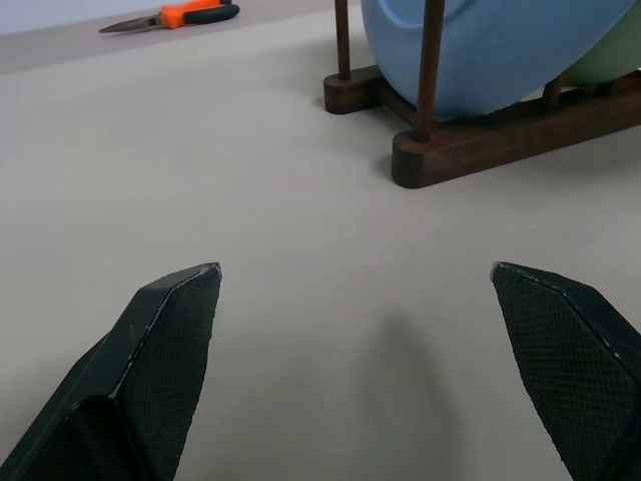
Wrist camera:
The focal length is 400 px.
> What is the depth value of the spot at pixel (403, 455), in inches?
4 in
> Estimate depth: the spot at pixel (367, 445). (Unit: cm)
11 cm
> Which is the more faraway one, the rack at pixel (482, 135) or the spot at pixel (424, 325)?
The rack at pixel (482, 135)
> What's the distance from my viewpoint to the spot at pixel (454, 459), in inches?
4 in
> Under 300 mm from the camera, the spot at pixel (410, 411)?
Yep
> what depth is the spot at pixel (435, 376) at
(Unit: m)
0.12 m
